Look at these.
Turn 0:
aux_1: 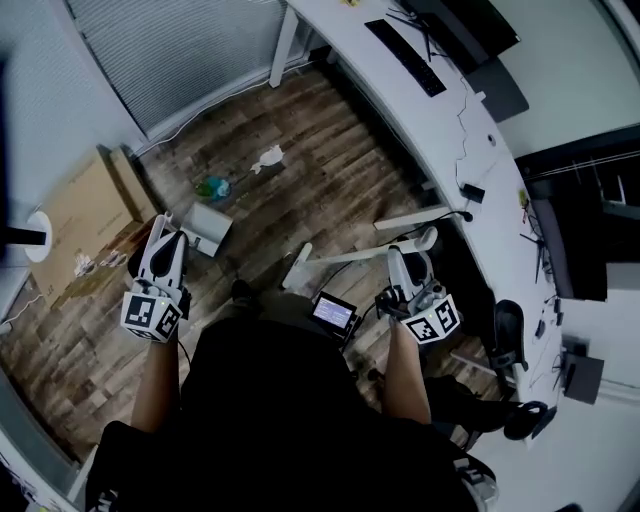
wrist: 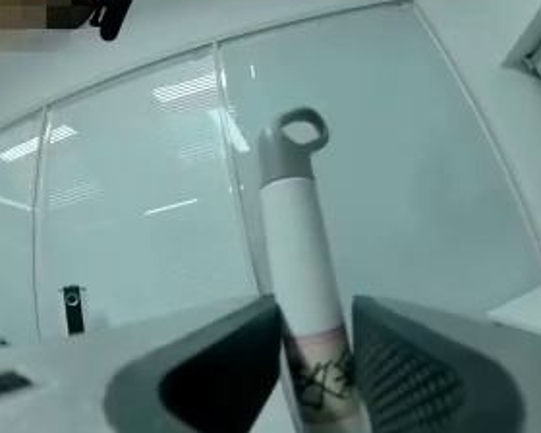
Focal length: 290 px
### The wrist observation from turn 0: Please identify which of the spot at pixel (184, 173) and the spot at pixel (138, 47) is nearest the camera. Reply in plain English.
The spot at pixel (184, 173) sits closer.

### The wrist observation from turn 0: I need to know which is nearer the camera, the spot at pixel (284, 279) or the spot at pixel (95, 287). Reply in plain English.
The spot at pixel (284, 279), by the look of it.

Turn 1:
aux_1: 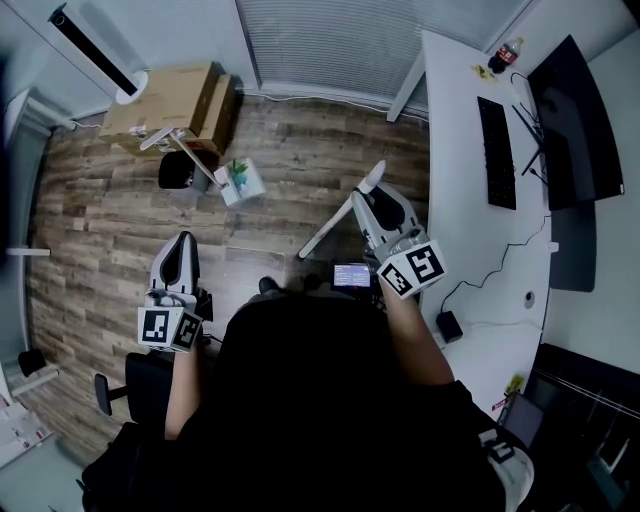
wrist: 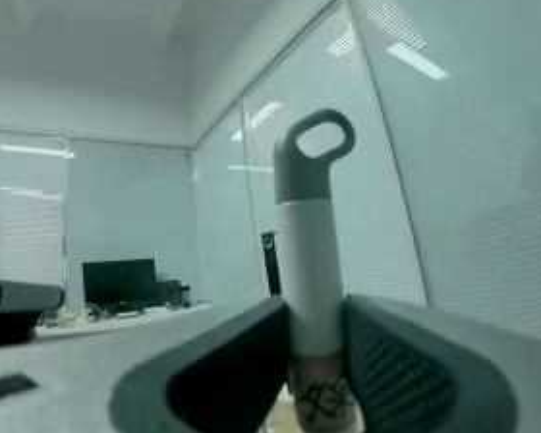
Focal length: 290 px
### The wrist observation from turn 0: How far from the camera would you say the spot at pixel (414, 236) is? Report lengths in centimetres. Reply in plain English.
It's roughly 106 cm from the lens.

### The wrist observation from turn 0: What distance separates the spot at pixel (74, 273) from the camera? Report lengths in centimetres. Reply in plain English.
Approximately 134 cm.

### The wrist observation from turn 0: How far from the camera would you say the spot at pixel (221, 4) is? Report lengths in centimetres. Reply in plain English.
The spot at pixel (221, 4) sits about 145 cm away.

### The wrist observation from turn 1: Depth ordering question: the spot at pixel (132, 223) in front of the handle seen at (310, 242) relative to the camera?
no

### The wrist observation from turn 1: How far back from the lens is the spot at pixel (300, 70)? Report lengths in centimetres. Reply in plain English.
Roughly 154 cm.

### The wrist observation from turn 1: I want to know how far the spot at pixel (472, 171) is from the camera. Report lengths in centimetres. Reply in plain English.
Around 80 cm.

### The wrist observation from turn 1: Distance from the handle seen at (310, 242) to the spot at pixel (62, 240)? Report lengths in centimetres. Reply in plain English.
My estimate is 290 cm.

